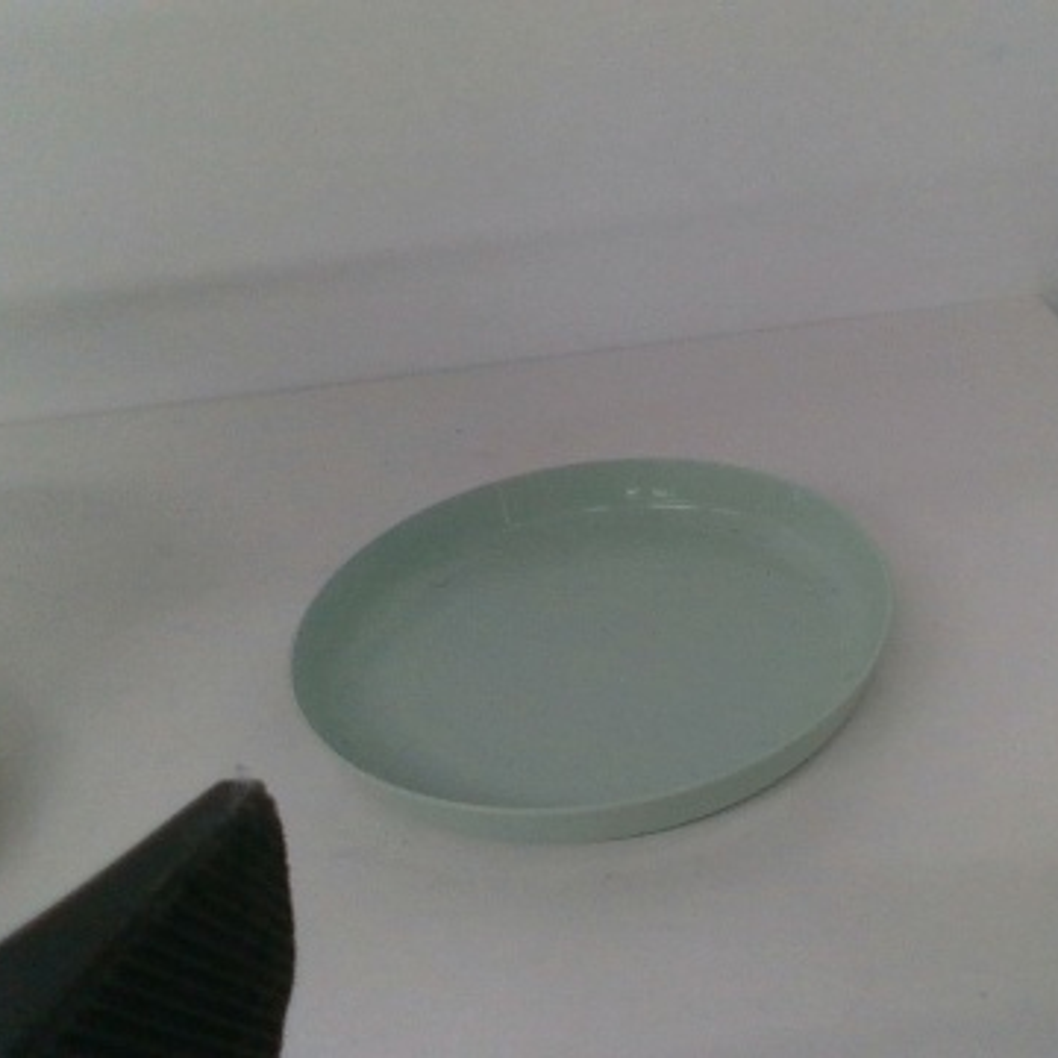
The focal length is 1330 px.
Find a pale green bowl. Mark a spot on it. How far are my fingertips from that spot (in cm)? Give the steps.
Where the fingertips would meet: at (694, 880), depth: about 11.9 cm
Pale green bowl: at (598, 645), depth: about 42.7 cm
Forward = object depth - fingertip depth = 42.7 - 11.9 = 30.8 cm
Right of the fingertips: about -1.4 cm
Down from the fingertips: about 0.7 cm
Straight-line distance = sqrt(forward^2 + right^2 + down^2) = sqrt(30.8^2 + (-1.4)^2 + 0.7^2) = 30.8 cm
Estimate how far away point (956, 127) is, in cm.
59.4
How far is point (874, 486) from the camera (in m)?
0.500
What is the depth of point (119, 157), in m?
0.585
